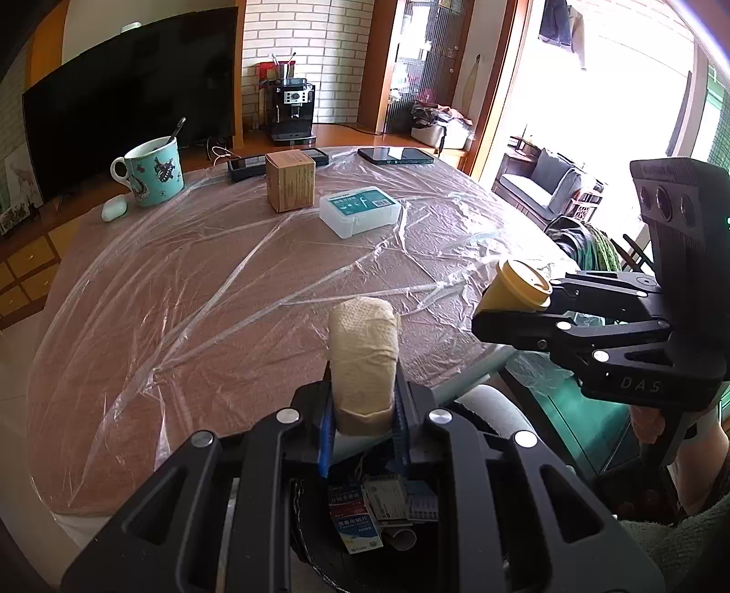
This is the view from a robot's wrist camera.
How far do you reckon the spot at column 153, row 344 is from the crumpled beige paper towel at column 363, row 361? Round it. -> ~19 cm
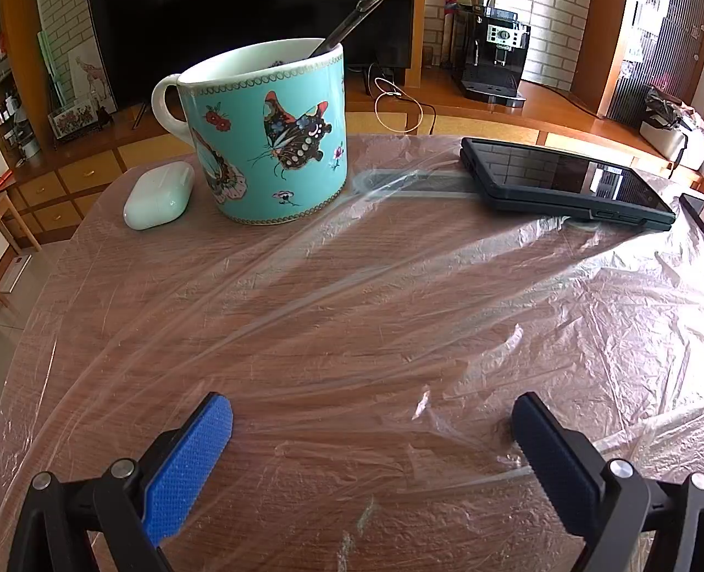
How far do you reckon the spot at column 252, row 150 is from the spot at column 500, row 299? Round it. -> ~13 cm
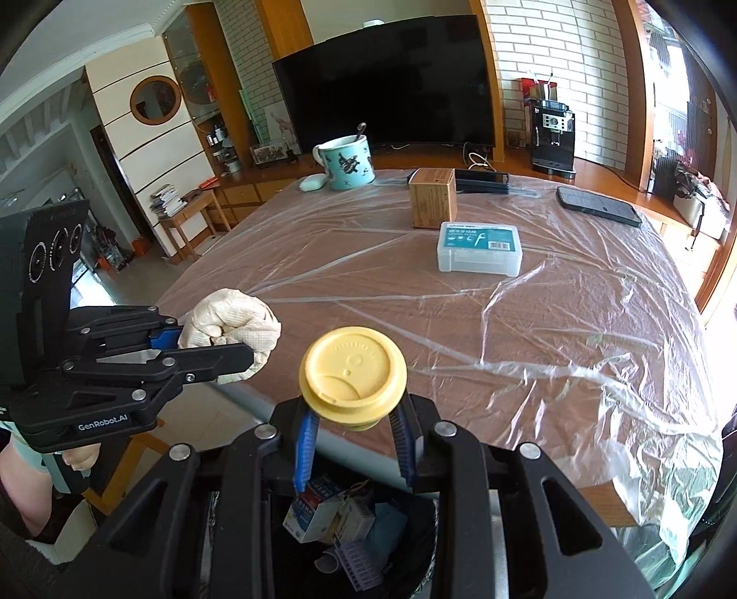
How far do you reckon the spot at column 545, row 296 is from the small yellow paper cup at column 353, row 376? Round it. -> ~21 cm
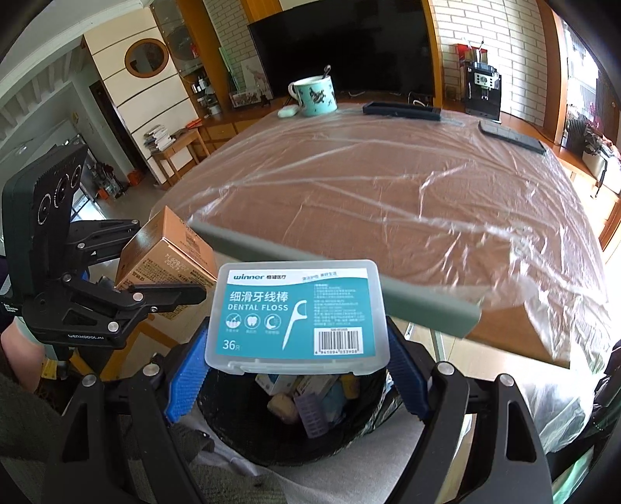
How far do you reckon the spot at column 415, row 262 is from the black-lined trash bin at column 311, row 434? Round it. -> ~29 cm
